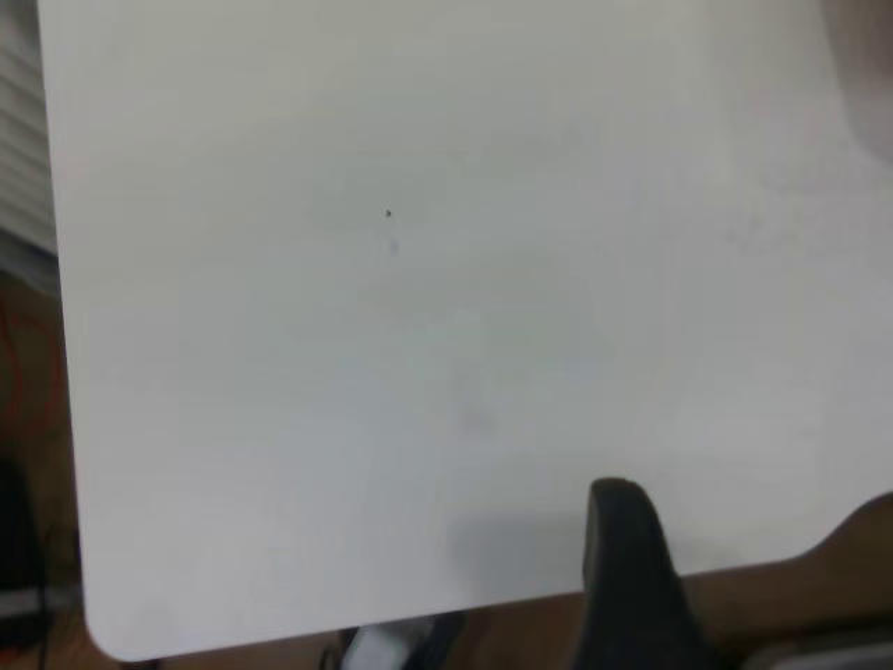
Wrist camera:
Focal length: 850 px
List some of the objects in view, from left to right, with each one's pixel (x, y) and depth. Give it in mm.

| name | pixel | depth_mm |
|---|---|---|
| black plastic object | [21, 563] | 1413 |
| white radiator | [27, 222] | 932 |
| red cable | [45, 420] | 1550 |

